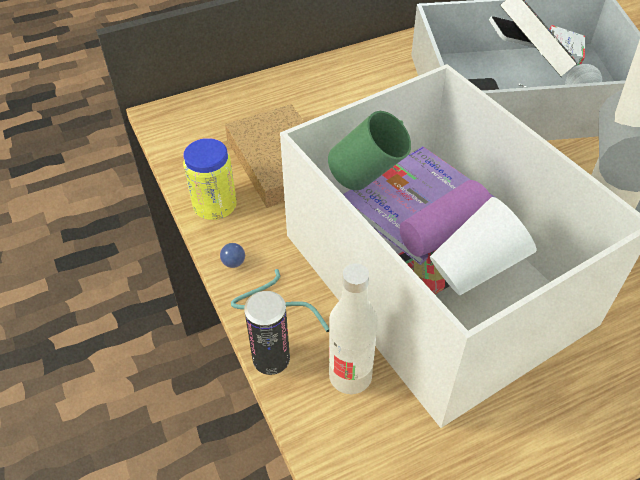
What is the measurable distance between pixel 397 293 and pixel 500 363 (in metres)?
0.160

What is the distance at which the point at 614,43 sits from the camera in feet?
4.435

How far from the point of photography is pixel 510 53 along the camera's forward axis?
1.431m

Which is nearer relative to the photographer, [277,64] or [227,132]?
[227,132]

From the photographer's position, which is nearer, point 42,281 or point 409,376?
point 409,376

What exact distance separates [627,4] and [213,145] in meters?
1.091

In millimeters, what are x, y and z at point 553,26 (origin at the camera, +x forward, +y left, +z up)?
(1363, -476, 435)

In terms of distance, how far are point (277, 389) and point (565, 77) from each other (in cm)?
90.2

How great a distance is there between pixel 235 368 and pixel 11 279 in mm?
796

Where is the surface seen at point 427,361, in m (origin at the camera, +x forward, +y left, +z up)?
(0.830, -0.133, -0.151)

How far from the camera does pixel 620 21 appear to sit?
132.2cm

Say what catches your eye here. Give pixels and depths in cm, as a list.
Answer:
- can [268, 332]: 84.9 cm
- book [539, 35]: 118.6 cm

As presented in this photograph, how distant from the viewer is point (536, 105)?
1186mm

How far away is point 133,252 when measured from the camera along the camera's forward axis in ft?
7.107

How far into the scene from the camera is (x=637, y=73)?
884 millimetres

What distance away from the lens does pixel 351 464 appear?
33.54 inches

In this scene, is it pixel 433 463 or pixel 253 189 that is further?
pixel 253 189

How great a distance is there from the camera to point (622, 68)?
52.35 inches
